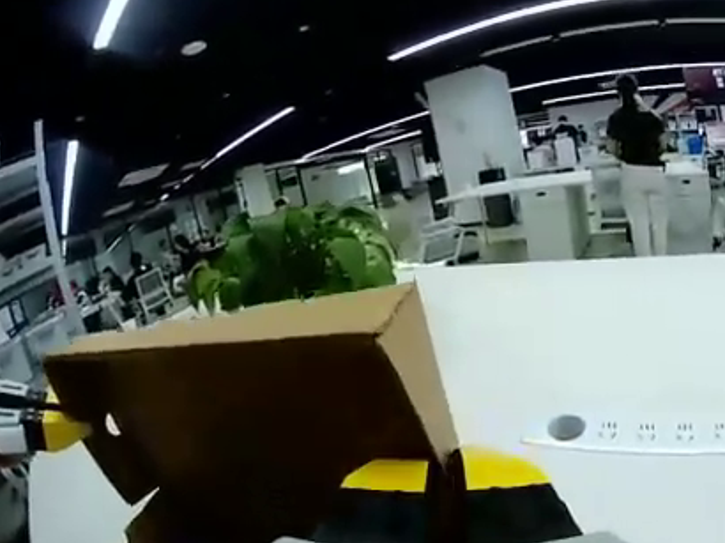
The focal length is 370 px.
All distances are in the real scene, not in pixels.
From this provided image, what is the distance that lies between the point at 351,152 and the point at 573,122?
3.433m

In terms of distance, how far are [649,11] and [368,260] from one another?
469.4 cm

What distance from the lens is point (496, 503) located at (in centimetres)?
7.3

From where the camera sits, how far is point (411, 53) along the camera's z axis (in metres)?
3.954

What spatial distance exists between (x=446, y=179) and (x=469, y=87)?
150.2 cm

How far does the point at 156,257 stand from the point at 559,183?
5.533 m

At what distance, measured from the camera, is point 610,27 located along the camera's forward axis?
10.096 ft

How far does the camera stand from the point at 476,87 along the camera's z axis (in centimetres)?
497.0

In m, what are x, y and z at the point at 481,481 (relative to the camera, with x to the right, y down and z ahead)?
(0.029, 0.056, 0.084)

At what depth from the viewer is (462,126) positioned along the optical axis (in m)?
5.223

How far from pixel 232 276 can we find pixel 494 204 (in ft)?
13.373

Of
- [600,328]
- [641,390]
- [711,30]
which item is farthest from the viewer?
[711,30]

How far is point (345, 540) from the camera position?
0.062 metres

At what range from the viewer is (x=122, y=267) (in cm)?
498.1

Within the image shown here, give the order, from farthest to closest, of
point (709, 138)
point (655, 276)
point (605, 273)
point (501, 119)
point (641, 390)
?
1. point (501, 119)
2. point (709, 138)
3. point (605, 273)
4. point (655, 276)
5. point (641, 390)

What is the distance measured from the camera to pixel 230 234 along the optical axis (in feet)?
1.946

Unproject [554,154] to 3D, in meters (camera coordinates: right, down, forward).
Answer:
(2.614, -1.690, 4.552)

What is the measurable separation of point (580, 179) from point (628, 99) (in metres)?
0.857

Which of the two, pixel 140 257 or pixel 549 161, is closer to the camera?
pixel 549 161

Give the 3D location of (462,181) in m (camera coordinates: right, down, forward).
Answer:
(1.465, -1.373, 5.358)

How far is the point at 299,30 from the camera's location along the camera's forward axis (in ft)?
10.056

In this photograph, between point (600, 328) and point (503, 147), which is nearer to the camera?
point (600, 328)

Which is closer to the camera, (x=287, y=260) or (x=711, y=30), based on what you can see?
(x=287, y=260)
